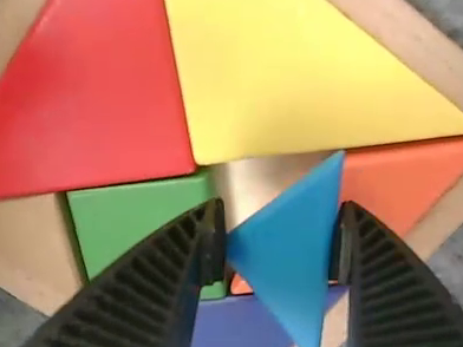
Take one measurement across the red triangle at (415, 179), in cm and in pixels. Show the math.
Actual size ≈ 2.0 cm
Edges: (411, 143), (420, 217)
Size in pixels = sqrt((420 - 411)^2 + (217 - 143)^2) = 75 px
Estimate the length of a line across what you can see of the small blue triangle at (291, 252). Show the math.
Actual size ≈ 2.3 cm
Edges: (228, 244), (329, 257)
Size in pixels = sqrt((329 - 228)^2 + (257 - 244)^2) = 102 px
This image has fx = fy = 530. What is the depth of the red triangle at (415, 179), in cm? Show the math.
Distance = focal length * actual size / size in pixels = 530 * 2.0 / 75 = 14.1 cm
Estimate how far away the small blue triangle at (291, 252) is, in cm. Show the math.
Distance = focal length * actual size / size in pixels = 530 * 2.3 / 102 = 12.0 cm
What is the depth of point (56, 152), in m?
0.132
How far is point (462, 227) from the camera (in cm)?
14.7
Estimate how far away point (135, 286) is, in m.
0.097
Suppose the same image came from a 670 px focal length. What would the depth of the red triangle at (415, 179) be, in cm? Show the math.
Distance = focal length * actual size / size in pixels = 670 * 2.0 / 75 = 17.9 cm
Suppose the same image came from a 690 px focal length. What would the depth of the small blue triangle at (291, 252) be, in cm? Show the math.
Distance = focal length * actual size / size in pixels = 690 * 2.3 / 102 = 15.6 cm
